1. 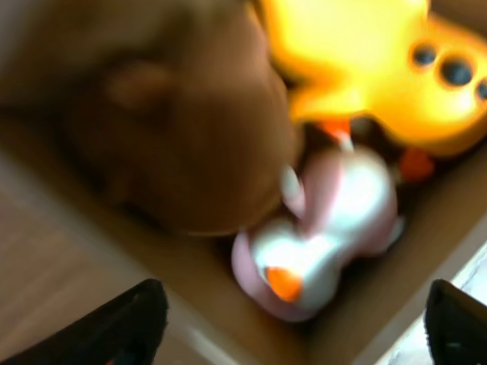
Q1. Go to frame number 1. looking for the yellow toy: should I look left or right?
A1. right

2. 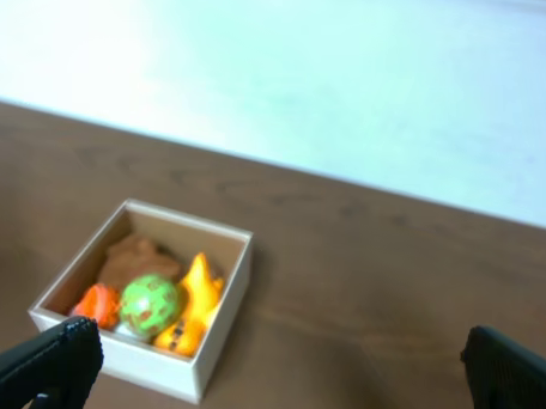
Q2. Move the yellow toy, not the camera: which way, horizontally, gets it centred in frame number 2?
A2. right

